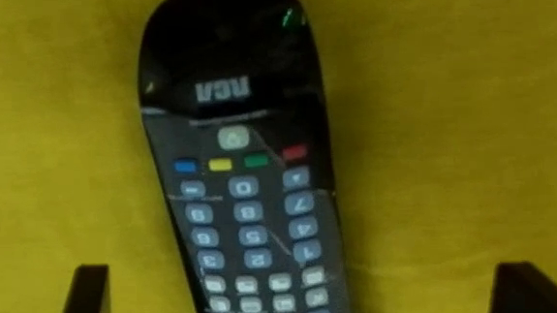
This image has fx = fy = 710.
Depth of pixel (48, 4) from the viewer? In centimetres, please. 20.1 cm
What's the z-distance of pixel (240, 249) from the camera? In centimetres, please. 20.9 cm
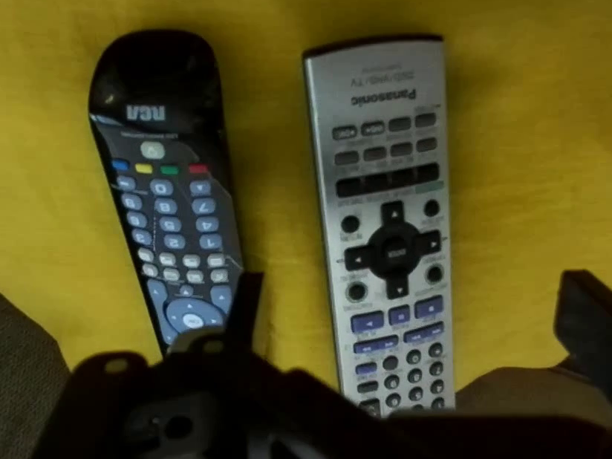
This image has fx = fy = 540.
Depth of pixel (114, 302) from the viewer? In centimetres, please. 27.7 cm
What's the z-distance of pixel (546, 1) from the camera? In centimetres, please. 19.6 cm
